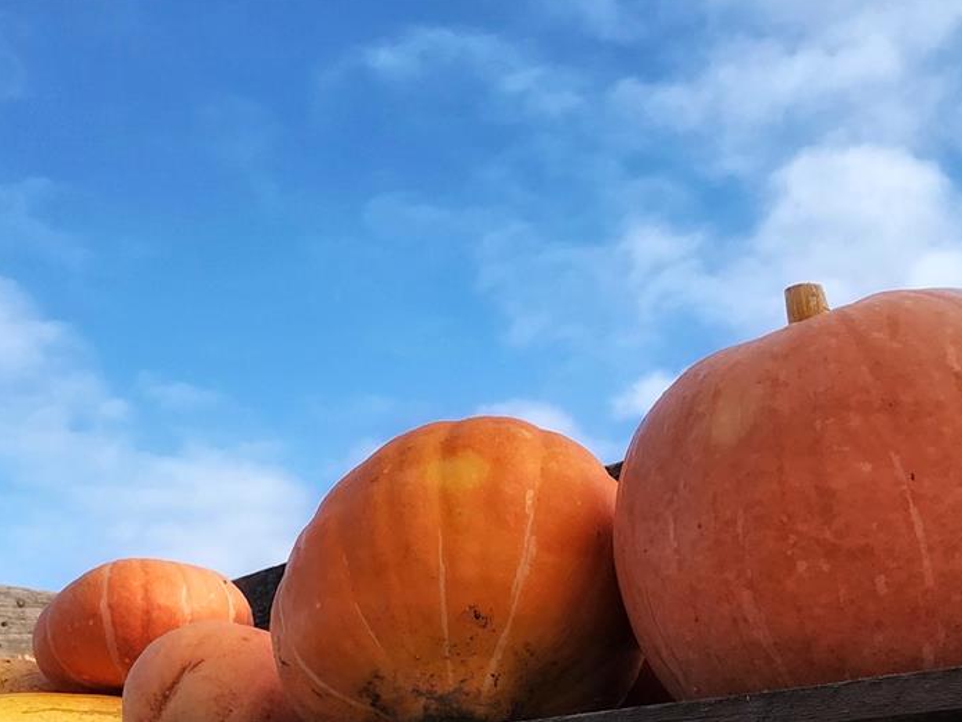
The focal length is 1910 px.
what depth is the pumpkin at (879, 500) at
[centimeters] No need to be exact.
137 cm.
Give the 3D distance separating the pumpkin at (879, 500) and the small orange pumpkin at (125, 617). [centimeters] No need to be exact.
131 cm.
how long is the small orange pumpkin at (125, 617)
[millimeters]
264 mm.
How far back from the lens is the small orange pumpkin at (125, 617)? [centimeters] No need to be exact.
246 cm.
